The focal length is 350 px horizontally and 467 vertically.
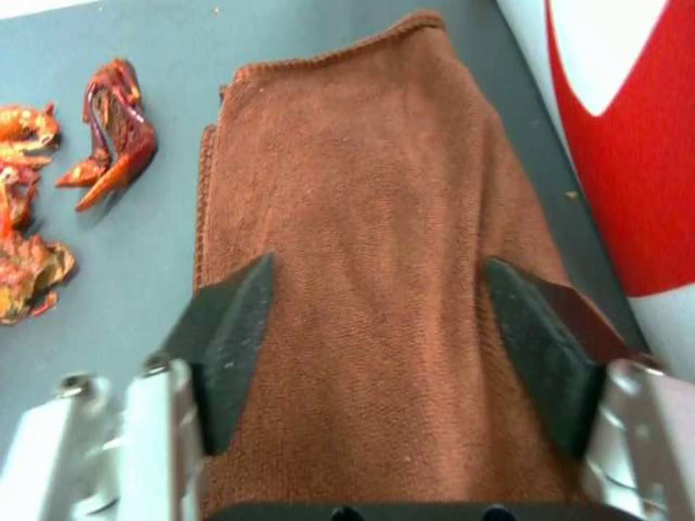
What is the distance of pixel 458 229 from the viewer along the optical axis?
12.7cm

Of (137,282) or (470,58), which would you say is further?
(470,58)

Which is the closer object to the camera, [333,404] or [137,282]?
[333,404]

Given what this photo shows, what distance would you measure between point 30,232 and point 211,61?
0.445 feet

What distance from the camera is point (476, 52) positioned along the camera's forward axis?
8.32 inches

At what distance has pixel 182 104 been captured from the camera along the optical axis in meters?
0.22

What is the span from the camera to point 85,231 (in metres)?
0.18

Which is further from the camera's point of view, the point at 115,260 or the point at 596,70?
the point at 115,260

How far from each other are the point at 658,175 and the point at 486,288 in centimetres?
5.3

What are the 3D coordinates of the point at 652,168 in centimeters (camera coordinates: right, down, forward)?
(9.0, -2.1, 10.3)

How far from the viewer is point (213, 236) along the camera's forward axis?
0.465 feet

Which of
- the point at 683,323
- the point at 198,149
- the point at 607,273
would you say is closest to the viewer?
the point at 683,323

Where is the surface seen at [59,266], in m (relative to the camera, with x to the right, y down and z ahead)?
(-0.135, 0.001, 0.163)

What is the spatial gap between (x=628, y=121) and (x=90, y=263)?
0.22 m

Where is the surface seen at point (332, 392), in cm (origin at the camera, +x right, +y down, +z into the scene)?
(-0.5, 3.0, 10.8)

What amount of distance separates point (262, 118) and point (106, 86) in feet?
0.37

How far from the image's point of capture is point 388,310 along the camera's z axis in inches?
4.59

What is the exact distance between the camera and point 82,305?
154 millimetres

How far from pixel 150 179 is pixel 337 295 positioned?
5.16 inches

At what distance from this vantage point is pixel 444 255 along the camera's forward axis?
12.2 cm

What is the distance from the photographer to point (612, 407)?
73 mm

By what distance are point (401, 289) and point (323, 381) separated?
0.03 m

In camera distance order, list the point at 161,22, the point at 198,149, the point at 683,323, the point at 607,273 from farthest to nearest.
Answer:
1. the point at 161,22
2. the point at 198,149
3. the point at 607,273
4. the point at 683,323
